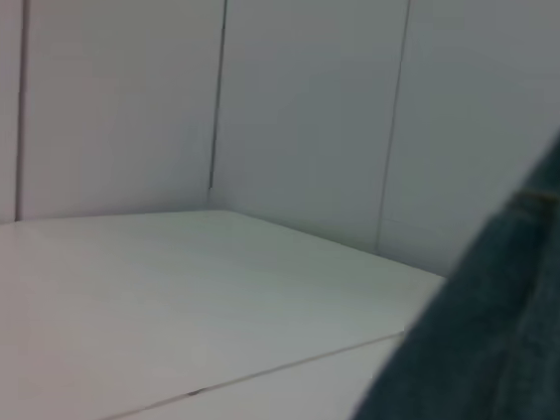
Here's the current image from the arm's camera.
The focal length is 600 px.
### I need to know: is the spot at x=125, y=371 over 0.2 m from the camera?
Yep

### I need to know: is the spot at x=66, y=138 over 0.6 m from the camera?
Yep

### I need to know: is the spot at x=371, y=72 over 0.42 m from the camera?
Yep

